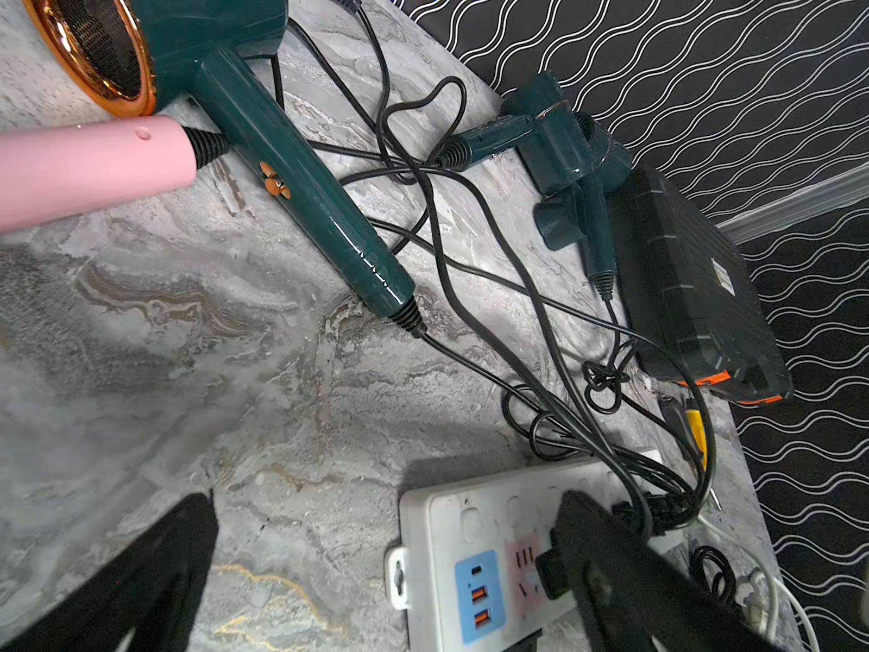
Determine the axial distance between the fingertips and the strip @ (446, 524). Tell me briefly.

Estimated 65 millimeters.

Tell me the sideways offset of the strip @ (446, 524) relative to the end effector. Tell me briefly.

31 millimeters right, more or less.

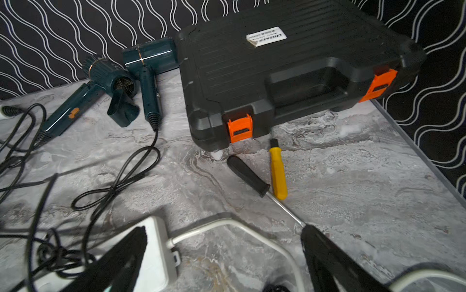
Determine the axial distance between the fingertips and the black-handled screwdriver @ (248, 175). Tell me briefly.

Estimated 134 millimeters.

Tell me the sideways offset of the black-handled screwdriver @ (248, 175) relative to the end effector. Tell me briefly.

32 millimeters right, more or less.

